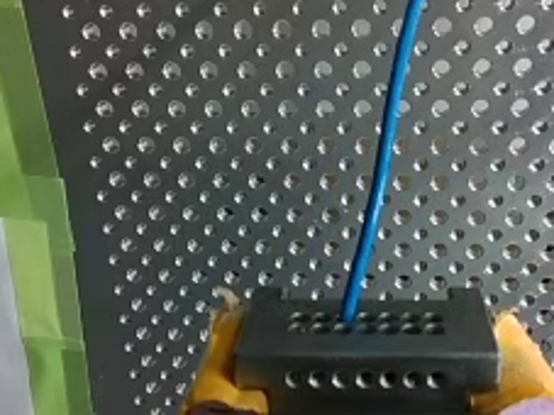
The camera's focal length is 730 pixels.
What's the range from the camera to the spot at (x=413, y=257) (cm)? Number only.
40
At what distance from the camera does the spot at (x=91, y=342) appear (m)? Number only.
0.47
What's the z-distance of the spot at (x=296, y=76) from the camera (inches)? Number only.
15
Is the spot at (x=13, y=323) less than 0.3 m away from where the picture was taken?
no
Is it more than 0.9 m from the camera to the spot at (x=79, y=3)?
no
